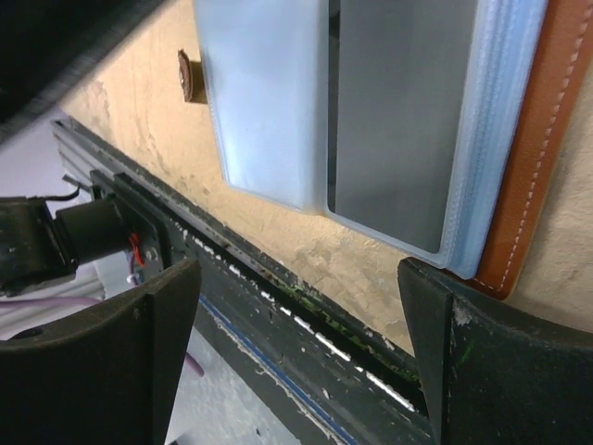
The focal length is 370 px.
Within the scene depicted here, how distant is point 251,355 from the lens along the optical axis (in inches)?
10.98

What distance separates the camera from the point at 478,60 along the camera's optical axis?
0.311ft

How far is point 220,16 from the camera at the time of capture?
151mm

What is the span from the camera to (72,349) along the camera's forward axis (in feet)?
0.224

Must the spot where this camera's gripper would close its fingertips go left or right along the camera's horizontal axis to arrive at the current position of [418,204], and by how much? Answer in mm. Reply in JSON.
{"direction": "right", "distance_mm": 41}

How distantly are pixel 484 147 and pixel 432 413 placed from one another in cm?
8.4

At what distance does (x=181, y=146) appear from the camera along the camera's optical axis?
0.271 m

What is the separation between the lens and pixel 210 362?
0.362m

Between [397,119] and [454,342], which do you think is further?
[397,119]

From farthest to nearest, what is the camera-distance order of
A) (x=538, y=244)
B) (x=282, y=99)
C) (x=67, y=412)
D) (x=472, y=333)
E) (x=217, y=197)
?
(x=217, y=197)
(x=282, y=99)
(x=538, y=244)
(x=472, y=333)
(x=67, y=412)

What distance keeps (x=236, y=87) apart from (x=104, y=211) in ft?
0.939

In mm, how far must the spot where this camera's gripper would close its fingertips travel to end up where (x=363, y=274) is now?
39

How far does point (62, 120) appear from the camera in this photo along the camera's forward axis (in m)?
0.535

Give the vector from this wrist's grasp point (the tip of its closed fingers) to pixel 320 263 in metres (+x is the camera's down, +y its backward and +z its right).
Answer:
(0.004, -0.045, 0.010)

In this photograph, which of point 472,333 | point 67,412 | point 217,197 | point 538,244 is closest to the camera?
point 67,412

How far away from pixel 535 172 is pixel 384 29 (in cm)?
6.2

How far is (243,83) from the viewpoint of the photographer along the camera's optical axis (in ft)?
0.524

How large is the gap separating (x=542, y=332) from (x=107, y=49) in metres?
0.120

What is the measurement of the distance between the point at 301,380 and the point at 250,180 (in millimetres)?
143

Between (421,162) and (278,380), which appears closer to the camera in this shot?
(421,162)

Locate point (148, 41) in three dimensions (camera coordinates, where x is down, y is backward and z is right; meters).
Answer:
(-0.132, -0.255, -0.109)

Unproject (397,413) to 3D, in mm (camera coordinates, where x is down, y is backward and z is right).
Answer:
(93, -182, 48)

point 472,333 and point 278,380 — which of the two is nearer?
point 472,333

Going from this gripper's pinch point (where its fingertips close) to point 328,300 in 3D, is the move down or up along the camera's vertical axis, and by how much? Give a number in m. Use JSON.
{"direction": "down", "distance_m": 0.025}

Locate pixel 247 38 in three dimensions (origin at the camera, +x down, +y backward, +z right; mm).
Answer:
(-78, -150, -23)

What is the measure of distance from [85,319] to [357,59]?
0.367 feet

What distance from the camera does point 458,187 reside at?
111mm
